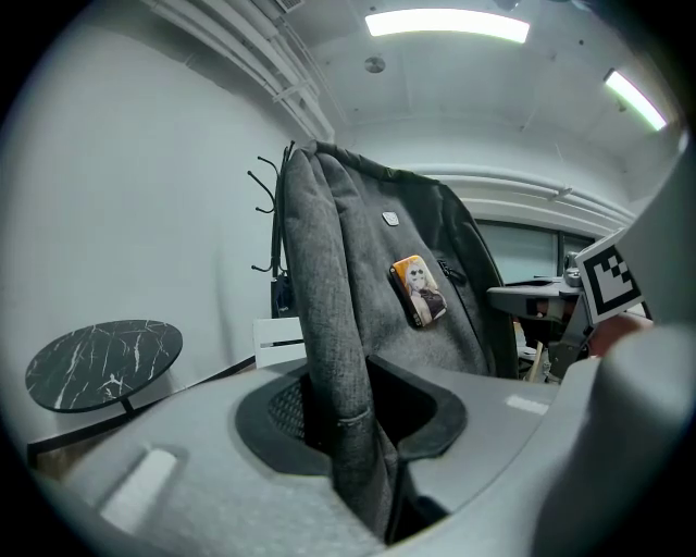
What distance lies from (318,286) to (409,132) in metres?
2.607

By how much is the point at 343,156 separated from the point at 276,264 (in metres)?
0.800

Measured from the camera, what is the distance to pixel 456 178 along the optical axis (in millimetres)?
1319

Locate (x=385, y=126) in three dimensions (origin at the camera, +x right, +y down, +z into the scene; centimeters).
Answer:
(52.5, -205.6, 176.9)

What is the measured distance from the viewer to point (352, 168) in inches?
6.77

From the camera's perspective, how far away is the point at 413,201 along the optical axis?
0.662 ft

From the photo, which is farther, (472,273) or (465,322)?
(472,273)

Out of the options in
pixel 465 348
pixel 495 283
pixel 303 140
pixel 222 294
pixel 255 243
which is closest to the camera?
pixel 465 348

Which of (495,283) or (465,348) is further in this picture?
(495,283)

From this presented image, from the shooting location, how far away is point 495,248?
1727 millimetres

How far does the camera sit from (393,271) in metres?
0.145

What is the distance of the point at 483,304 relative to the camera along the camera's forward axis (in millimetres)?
172

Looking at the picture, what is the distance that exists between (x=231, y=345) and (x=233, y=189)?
4.624 feet

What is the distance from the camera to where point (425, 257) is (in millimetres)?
177

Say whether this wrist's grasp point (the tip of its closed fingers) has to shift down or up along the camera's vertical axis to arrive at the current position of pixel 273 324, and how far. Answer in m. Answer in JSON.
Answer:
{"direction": "down", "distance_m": 0.151}

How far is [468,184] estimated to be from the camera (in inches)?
52.14

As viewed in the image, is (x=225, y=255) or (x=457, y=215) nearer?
(x=457, y=215)

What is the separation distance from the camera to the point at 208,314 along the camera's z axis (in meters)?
1.079

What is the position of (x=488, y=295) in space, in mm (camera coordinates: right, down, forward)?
(179, 25, 170)

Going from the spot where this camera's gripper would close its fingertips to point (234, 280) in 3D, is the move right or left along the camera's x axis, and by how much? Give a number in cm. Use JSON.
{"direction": "left", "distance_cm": 102.0}

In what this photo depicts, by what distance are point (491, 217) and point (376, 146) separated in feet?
5.708

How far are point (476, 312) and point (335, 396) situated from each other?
0.188m

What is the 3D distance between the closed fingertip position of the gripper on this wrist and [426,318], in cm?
7.4

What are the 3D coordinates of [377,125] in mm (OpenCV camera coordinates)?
(427, -2104, 1802)

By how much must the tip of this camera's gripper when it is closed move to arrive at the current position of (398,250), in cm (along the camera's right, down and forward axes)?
(4.4, -7.9, 5.2)

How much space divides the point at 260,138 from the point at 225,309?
5.685 ft

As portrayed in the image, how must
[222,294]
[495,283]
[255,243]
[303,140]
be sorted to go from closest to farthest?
[495,283] → [222,294] → [255,243] → [303,140]
